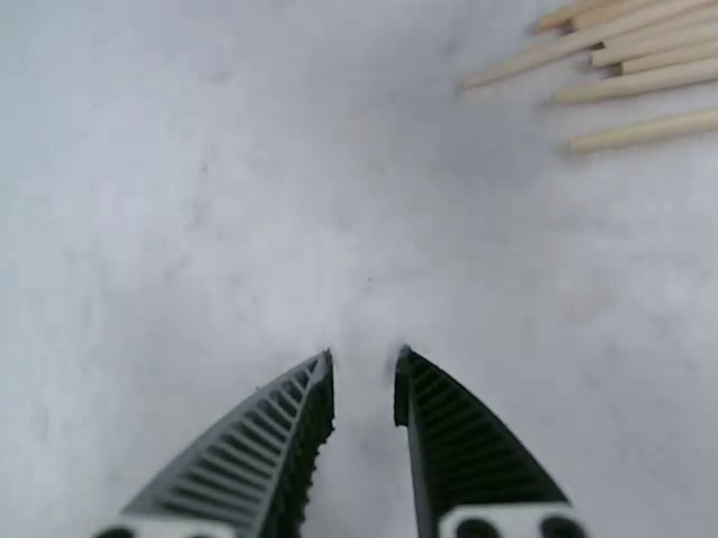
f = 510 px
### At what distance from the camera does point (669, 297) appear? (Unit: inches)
approximately 5.0 inches

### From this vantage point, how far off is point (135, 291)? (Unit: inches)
approximately 7.0 inches

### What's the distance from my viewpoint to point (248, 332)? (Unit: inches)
approximately 6.4 inches

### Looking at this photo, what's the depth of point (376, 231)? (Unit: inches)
approximately 6.1 inches

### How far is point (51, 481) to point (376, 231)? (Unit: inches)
approximately 5.5 inches

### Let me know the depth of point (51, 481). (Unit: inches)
approximately 6.8 inches

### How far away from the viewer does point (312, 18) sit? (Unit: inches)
approximately 7.1 inches

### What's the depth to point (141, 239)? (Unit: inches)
approximately 7.2 inches

